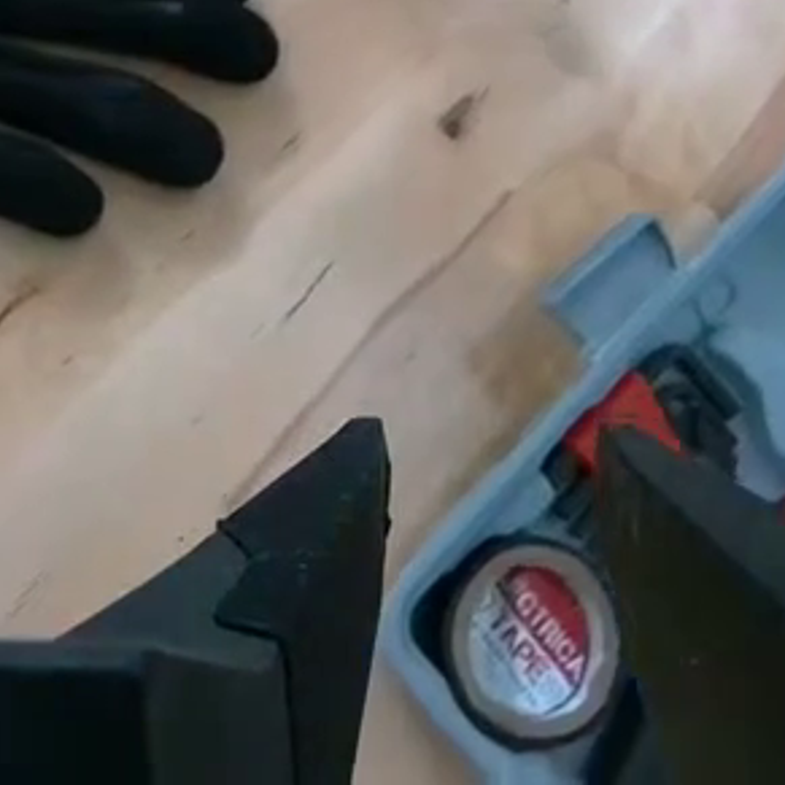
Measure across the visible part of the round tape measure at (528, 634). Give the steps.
Real size ≈ 4.1 cm
Opposite edges: (488, 554), (577, 732)
Apparent size = sqrt((577 - 488)^2 + (732 - 554)^2) = 199 px
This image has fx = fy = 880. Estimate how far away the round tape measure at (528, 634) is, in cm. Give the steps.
Depth = focal length * real size / apparent size = 880 * 4.1 / 199 = 18.1 cm
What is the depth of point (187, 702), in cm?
4.1
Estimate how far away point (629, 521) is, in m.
0.090
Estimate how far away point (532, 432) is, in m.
0.203
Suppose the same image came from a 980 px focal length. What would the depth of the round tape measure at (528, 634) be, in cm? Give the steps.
Depth = focal length * real size / apparent size = 980 * 4.1 / 199 = 20.2 cm
